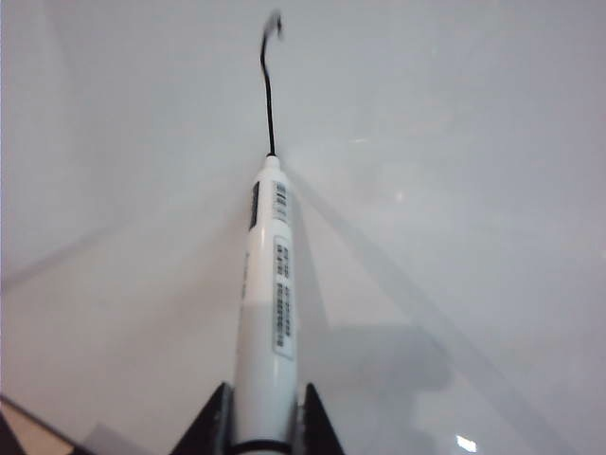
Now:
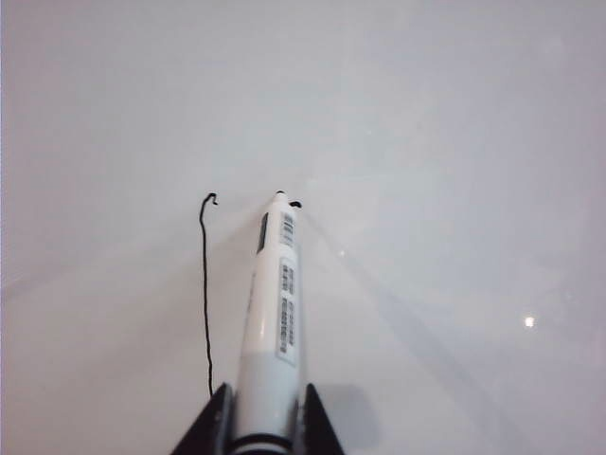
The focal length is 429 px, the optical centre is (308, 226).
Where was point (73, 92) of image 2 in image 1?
out of view
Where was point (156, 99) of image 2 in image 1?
out of view
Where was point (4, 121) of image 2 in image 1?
out of view
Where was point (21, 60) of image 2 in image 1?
out of view
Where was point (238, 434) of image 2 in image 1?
on the gripper
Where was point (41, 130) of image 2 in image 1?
out of view
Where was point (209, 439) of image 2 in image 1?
on the gripper
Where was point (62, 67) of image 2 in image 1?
out of view
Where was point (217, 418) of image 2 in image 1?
on the gripper
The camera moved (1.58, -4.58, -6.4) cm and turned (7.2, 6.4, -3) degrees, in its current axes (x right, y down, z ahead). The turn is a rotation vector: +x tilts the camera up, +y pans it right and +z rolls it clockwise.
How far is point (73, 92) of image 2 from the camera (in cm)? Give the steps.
In image 1: out of view, so can't triangulate
Estimated depth ≈ 24.8 cm
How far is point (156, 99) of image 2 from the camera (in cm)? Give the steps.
In image 1: out of view, so can't triangulate
Estimated depth ≈ 22.9 cm
